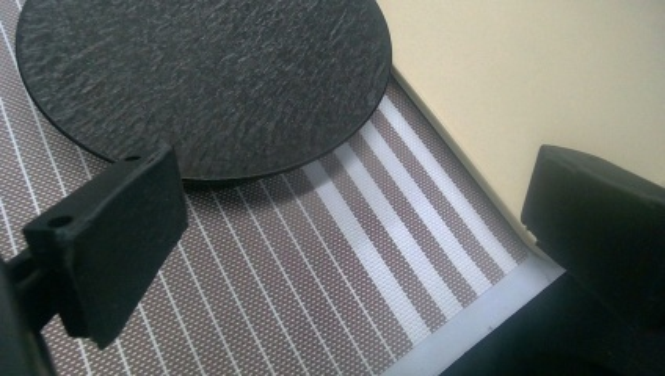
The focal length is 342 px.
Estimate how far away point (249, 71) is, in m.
0.20
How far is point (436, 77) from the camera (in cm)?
24.3
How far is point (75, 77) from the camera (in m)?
0.18
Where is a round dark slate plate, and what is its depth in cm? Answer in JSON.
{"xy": [207, 84], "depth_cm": 19.6}
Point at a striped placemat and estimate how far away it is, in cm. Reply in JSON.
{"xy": [314, 289], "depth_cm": 16.9}
